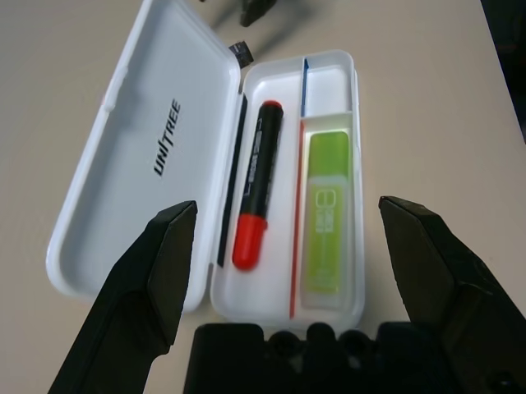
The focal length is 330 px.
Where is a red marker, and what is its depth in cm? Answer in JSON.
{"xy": [251, 222], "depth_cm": 19.8}
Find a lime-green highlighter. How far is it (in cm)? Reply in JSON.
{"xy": [325, 231], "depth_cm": 18.7}
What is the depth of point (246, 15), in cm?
32.5
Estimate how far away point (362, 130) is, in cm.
23.6
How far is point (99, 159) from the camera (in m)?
0.148
